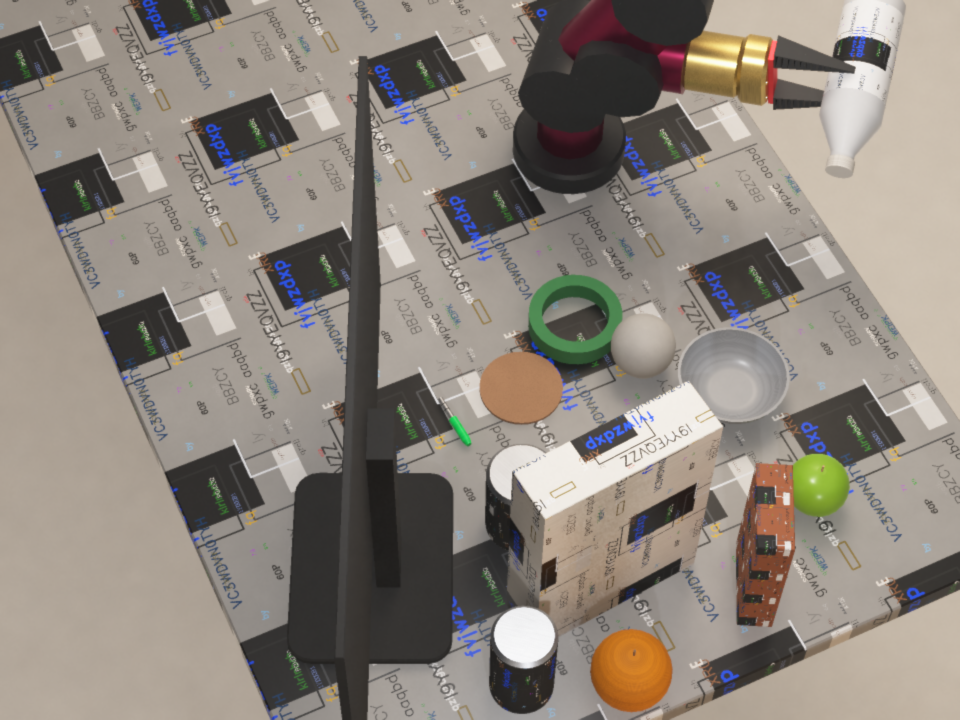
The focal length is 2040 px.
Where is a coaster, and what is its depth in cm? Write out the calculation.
Pixel: (521, 388)
Opposite edges: (479, 388), (562, 388)
Size in the image = 562 - 479 = 83 px
Real size: about 9.2 cm
Distance from the camera = focal length * real size / size in the image = 2040 * 9.2 / 83 = 226.1 cm
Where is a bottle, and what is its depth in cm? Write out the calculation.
Pixel: (863, 88)
Opposite edges: (827, 79), (888, 92)
Size in the image = sqrt((888 - 827)^2 + (92 - 79)^2) = 62 px
Real size: about 6.6 cm
Distance from the camera = focal length * real size / size in the image = 2040 * 6.6 / 62 = 217.2 cm
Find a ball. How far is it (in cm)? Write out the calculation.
Pixel: (643, 345)
Opposite edges: (611, 345), (675, 345)
Size in the image = 675 - 611 = 64 px
Real size: about 7.0 cm
Distance from the camera = focal length * real size / size in the image = 2040 * 7.0 / 64 = 223.1 cm
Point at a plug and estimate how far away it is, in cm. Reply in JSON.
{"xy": [455, 423], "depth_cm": 222.5}
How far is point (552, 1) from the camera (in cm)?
256.7
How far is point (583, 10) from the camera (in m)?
2.23
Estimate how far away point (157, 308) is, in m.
2.31
